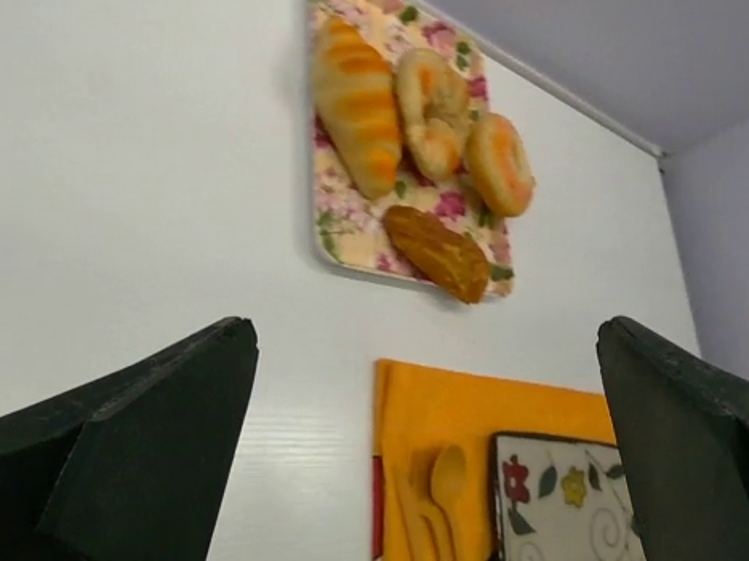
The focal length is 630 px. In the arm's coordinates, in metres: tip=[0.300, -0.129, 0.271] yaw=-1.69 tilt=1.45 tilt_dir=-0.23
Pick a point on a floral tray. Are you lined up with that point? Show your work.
Floral tray: pixel (327, 238)
Going straight down, the gripper lands at: (99, 479)
Offset right in the image ~ 0.111 m
Offset up in the image ~ 0.186 m
Image right, in the arm's axes = (cos(yaw), sin(yaw)) = (cos(-1.69), sin(-1.69)) = (-0.119, -0.993)
Image up, in the arm's axes = (-sin(yaw), cos(yaw)) = (0.993, -0.119)
Move = offset right * image right + offset up * image up = 0.111 * (-0.119, -0.993) + 0.186 * (0.993, -0.119) = (0.171, -0.132) m
Goal = tip + move = (0.300, -0.129) + (0.171, -0.132) = (0.471, -0.261) m
Length of the move = sqrt(0.171**2 + (-0.132)**2) = 0.216 m
Lined up (within 0.02 m)? 0.216 >= 0.02, so no
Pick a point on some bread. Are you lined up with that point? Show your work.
Bread: pixel (500, 163)
Going straight down, the gripper lands at: (99, 479)
Offset right in the image ~ 0.239 m
Offset up in the image ~ 0.290 m
Image right, in the arm's axes = (cos(yaw), sin(yaw)) = (cos(-1.69), sin(-1.69)) = (-0.119, -0.993)
Image up, in the arm's axes = (-sin(yaw), cos(yaw)) = (0.993, -0.119)
Move = offset right * image right + offset up * image up = 0.239 * (-0.119, -0.993) + 0.290 * (0.993, -0.119) = (0.260, -0.272) m
Goal = tip + move = (0.300, -0.129) + (0.260, -0.272) = (0.560, -0.401) m
Length of the move = sqrt(0.260**2 + (-0.272)**2) = 0.376 m
Lined up (within 0.02 m)? 0.376 >= 0.02, so no
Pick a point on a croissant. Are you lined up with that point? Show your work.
Croissant: pixel (357, 99)
Going straight down, the gripper lands at: (99, 479)
Offset right in the image ~ 0.095 m
Offset up in the image ~ 0.280 m
Image right, in the arm's axes = (cos(yaw), sin(yaw)) = (cos(-1.69), sin(-1.69)) = (-0.119, -0.993)
Image up, in the arm's axes = (-sin(yaw), cos(yaw)) = (0.993, -0.119)
Move = offset right * image right + offset up * image up = 0.095 * (-0.119, -0.993) + 0.280 * (0.993, -0.119) = (0.267, -0.128) m
Goal = tip + move = (0.300, -0.129) + (0.267, -0.128) = (0.567, -0.257) m
Length of the move = sqrt(0.267**2 + (-0.128)**2) = 0.296 m
Lined up (within 0.02 m)? 0.296 >= 0.02, so no
